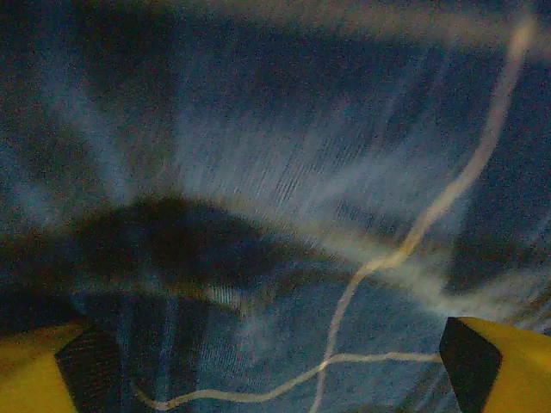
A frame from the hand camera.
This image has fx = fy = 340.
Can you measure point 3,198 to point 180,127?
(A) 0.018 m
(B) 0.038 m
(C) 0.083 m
B
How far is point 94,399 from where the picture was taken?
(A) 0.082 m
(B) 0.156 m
A
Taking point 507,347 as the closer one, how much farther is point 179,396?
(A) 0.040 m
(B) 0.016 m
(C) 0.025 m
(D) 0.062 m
A
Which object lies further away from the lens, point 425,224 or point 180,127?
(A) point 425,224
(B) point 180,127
A
